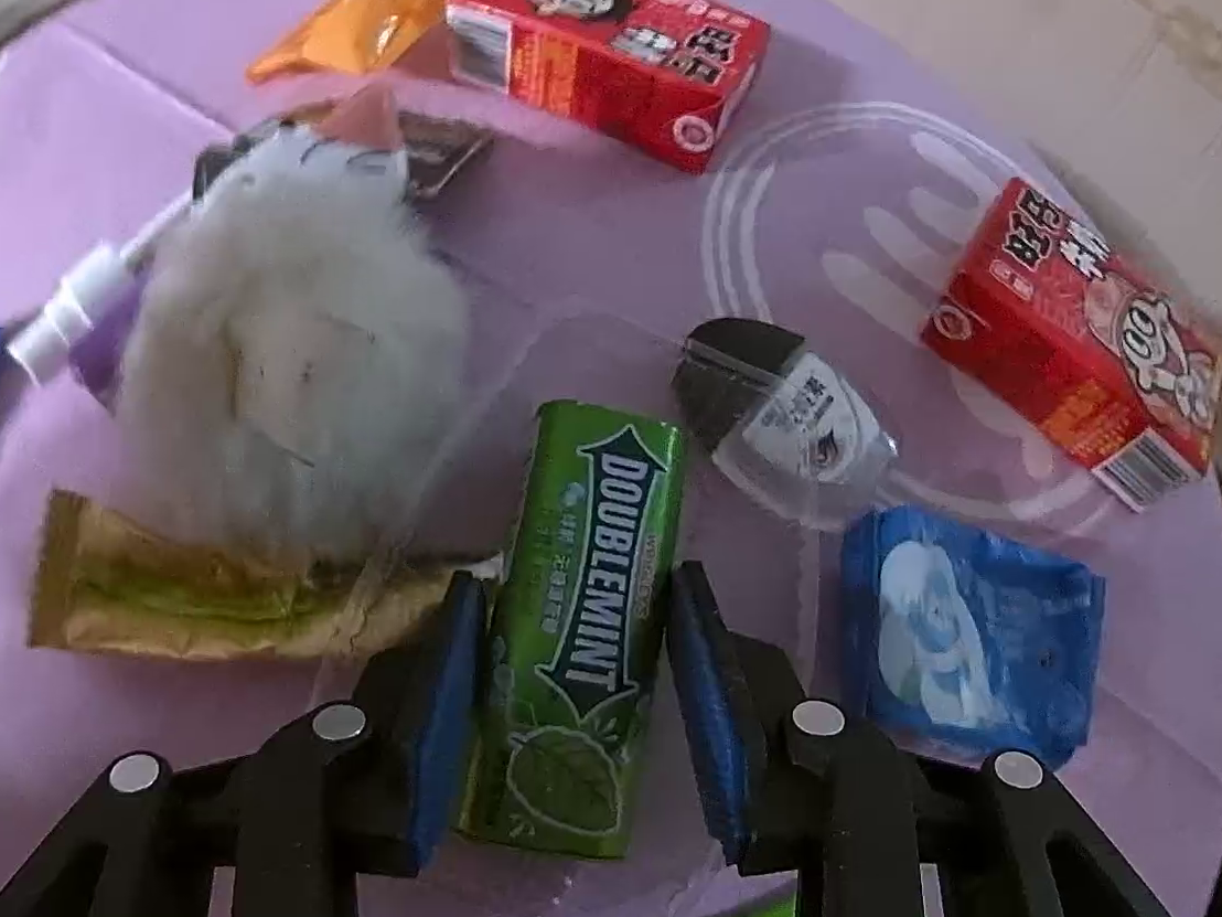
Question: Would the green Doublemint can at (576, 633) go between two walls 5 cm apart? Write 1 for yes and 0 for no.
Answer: 1

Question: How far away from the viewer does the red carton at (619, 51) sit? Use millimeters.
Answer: Roughly 163 mm.

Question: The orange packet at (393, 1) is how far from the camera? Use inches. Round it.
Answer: Roughly 7 in.

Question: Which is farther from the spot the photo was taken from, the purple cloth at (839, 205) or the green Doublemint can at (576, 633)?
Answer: The purple cloth.

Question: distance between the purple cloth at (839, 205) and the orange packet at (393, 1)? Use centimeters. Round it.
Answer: Roughly 15 cm.

